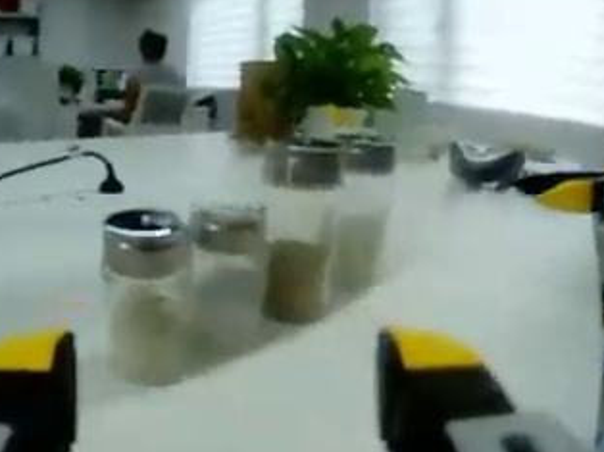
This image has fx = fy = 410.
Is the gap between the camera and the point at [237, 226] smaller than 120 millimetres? No.
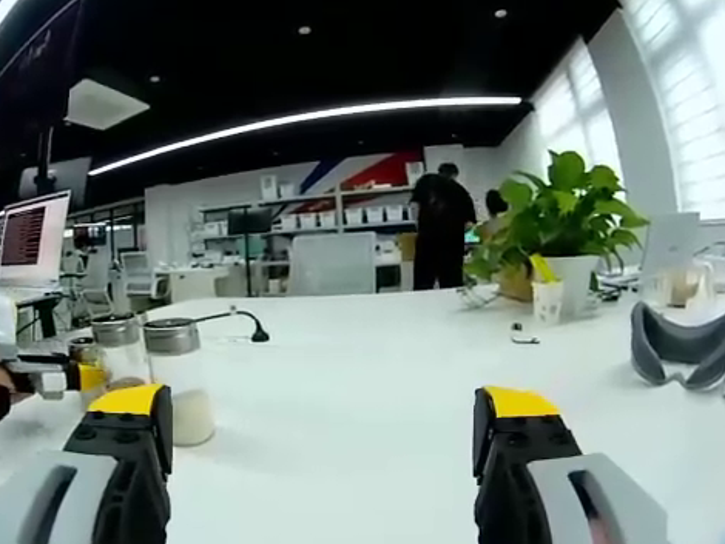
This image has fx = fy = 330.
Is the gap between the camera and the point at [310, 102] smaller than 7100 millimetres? Yes.
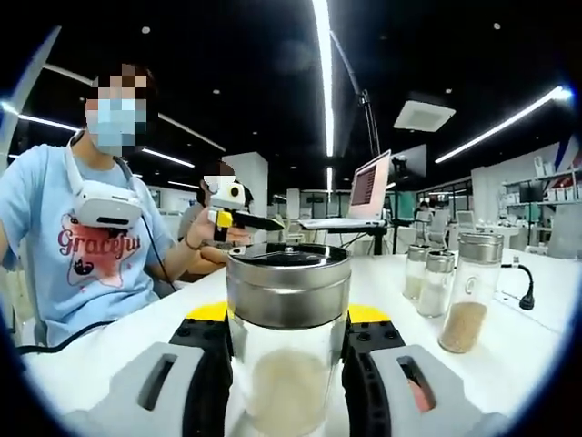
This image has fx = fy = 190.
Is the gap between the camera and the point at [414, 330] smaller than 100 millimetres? No.
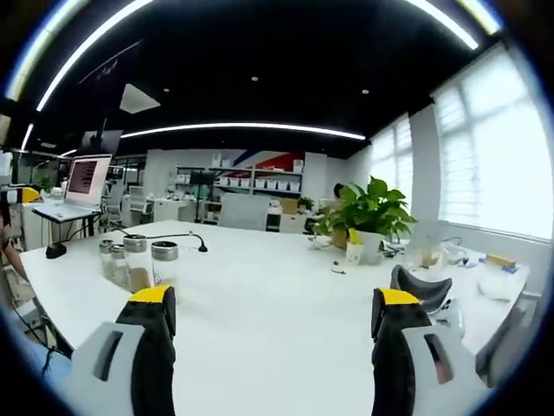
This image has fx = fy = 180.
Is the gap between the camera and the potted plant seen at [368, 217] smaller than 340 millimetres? No.
